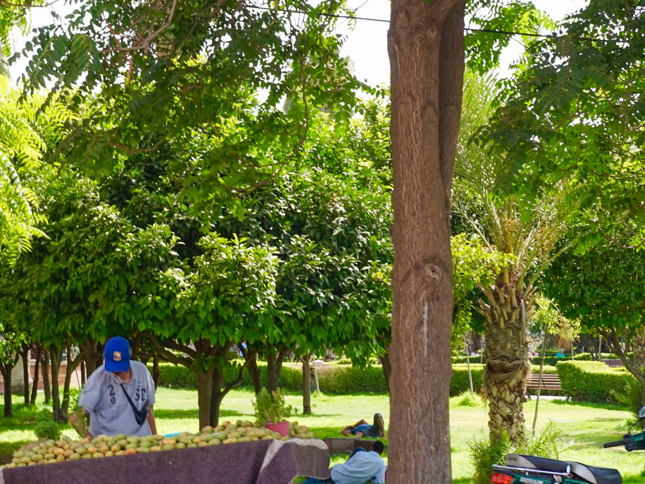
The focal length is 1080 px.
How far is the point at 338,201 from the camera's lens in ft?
62.2

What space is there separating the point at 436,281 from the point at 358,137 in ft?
53.4

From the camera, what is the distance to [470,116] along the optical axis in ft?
57.9

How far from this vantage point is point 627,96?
900cm

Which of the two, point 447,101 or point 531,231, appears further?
point 531,231

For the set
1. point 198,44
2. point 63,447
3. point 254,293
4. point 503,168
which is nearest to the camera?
point 63,447

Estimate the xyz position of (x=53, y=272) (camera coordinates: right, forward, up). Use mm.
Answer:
(-4201, 16688, -481)

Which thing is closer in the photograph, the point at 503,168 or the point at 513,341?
the point at 503,168

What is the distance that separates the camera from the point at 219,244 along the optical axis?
54.2 ft

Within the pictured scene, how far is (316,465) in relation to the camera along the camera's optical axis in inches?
296

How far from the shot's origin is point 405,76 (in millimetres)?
9272

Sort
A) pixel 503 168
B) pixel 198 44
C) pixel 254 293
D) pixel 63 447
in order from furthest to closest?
pixel 254 293
pixel 198 44
pixel 503 168
pixel 63 447

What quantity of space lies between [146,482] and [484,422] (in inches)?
1028

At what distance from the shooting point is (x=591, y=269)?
2011 centimetres

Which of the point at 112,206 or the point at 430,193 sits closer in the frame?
the point at 430,193

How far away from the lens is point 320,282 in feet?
57.1

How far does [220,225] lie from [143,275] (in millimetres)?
2196

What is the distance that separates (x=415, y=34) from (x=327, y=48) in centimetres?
266

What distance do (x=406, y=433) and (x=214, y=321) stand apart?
7.67 m

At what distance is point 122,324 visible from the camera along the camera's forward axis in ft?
53.9

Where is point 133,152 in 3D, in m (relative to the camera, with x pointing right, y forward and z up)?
(-1.81, 10.27, 0.85)

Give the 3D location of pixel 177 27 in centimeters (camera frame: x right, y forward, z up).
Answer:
(-140, 1040, 207)

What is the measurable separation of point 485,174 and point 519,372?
332cm
